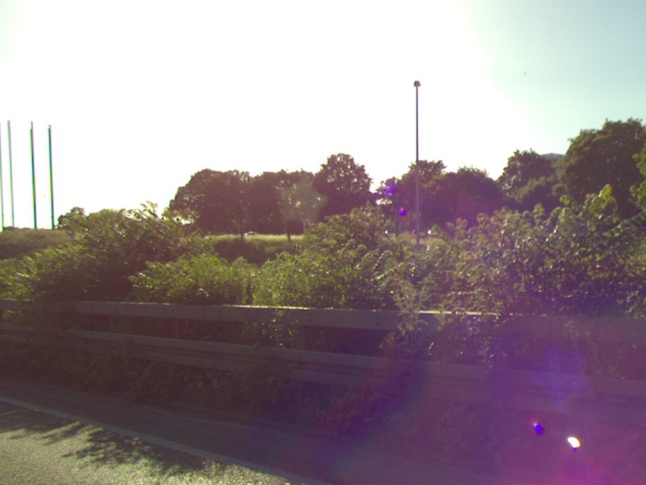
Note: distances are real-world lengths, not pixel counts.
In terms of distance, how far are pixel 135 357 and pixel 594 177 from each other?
69081 mm

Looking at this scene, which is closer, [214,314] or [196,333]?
[214,314]

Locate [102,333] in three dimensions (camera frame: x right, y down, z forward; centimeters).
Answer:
(-325, 134, 1119)

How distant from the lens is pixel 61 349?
11.4 m

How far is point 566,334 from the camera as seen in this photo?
5199mm

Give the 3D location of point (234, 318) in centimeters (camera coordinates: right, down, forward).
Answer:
(-100, 87, 850)

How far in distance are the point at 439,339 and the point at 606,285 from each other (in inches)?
66.6

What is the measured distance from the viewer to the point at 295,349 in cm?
733

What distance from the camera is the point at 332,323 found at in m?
7.19

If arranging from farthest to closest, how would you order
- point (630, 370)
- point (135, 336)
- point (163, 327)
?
point (163, 327), point (135, 336), point (630, 370)

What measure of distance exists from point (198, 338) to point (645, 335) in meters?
6.05

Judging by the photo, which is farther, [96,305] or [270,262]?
[96,305]

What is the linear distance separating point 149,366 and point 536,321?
5890 millimetres

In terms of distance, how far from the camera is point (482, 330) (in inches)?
228

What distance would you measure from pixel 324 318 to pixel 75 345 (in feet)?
17.1

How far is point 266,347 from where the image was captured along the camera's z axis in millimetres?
7489

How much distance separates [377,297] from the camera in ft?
23.7

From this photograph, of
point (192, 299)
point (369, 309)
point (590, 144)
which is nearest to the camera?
point (369, 309)

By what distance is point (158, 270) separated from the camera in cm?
1119

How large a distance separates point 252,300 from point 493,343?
14.0 ft

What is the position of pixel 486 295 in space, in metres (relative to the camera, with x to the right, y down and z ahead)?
(1.63, 0.52, 6.85)

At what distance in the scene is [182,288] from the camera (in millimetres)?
9616

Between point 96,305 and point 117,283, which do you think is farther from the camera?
point 117,283
